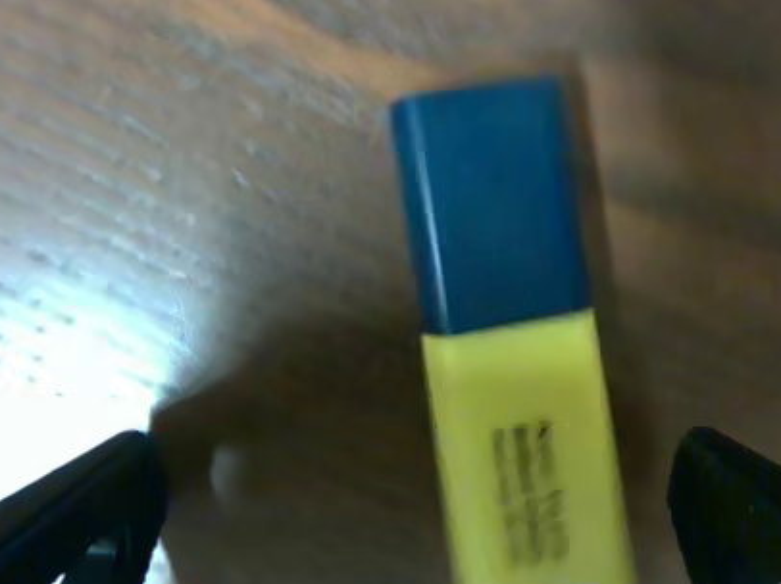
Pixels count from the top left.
| fingertips to the blue cap | 43 millimetres. |
